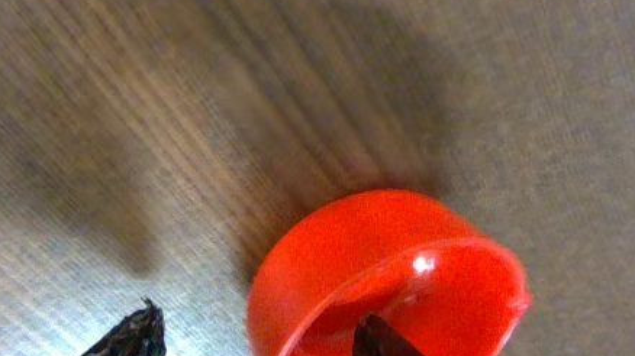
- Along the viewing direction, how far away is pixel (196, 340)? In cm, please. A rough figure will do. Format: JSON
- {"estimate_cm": 11}
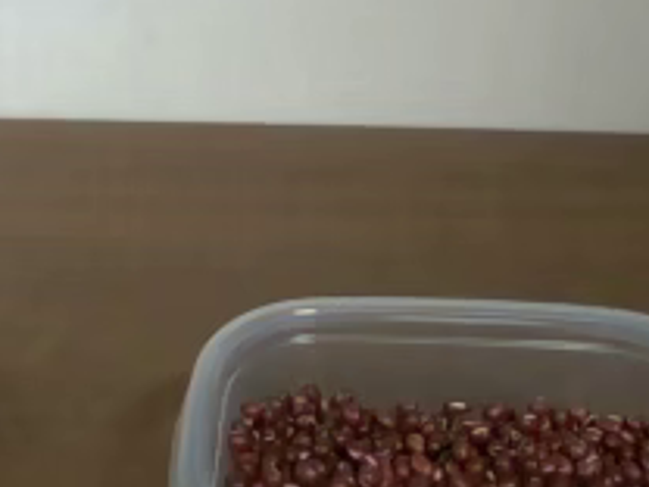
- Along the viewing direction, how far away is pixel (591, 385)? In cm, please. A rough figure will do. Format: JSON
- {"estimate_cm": 32}
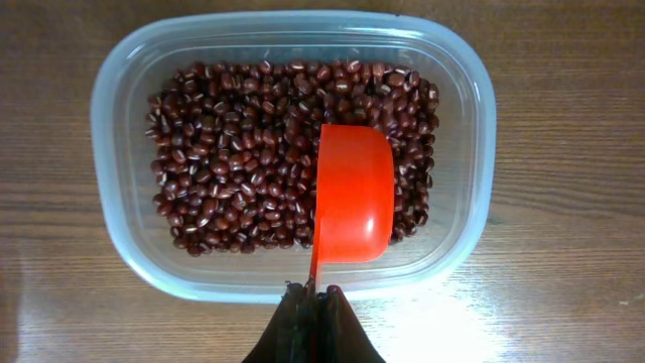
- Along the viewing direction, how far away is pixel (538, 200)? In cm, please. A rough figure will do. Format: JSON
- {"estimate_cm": 22}
